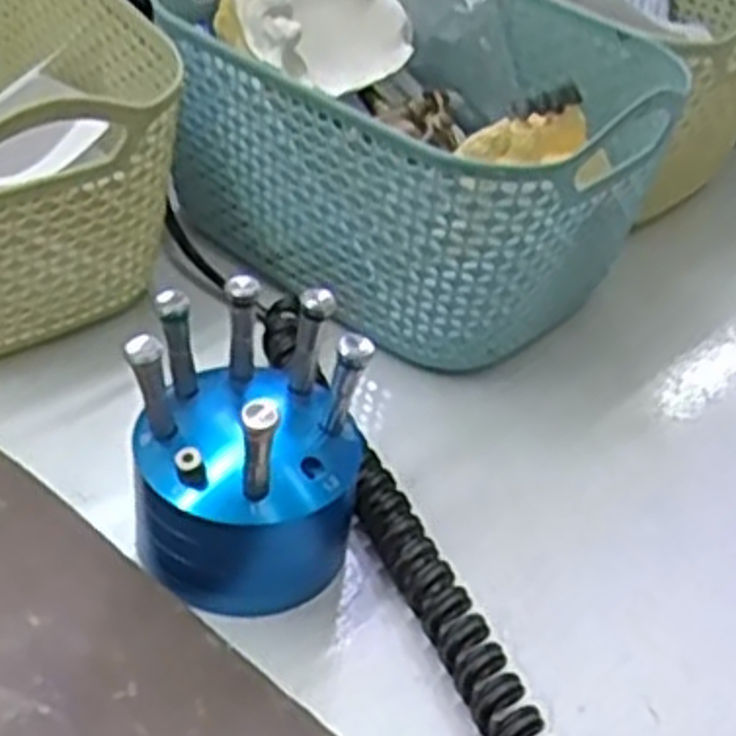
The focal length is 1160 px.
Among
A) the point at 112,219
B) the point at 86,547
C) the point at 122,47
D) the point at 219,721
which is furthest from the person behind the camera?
the point at 122,47

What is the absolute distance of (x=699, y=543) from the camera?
339 millimetres

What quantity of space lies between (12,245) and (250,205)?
0.090 metres

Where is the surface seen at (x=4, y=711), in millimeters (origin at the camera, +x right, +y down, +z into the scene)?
(-85, 81, 265)

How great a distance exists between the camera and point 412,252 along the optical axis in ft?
1.153

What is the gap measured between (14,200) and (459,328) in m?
0.138

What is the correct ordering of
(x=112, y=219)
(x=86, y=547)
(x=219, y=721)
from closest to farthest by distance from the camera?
(x=219, y=721) → (x=86, y=547) → (x=112, y=219)

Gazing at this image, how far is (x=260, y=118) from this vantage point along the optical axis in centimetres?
36.7

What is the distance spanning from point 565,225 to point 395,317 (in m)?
0.060

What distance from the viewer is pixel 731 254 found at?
0.458m

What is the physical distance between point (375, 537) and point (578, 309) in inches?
5.31

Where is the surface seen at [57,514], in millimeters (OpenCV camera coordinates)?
(-84, 40, 310)

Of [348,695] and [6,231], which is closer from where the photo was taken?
[348,695]

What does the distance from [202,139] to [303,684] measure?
7.34 inches

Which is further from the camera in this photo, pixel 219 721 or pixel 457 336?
pixel 457 336

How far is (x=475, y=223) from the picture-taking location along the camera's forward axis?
1.101 feet

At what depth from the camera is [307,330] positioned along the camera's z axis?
303 mm

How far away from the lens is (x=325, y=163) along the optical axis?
35.9 centimetres

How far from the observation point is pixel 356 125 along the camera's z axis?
338mm

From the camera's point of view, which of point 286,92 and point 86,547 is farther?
point 286,92

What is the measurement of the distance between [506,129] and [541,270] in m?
0.043

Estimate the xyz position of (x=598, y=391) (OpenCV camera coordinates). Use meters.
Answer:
(0.075, 0.008, 0.386)

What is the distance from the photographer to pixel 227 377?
1.018ft
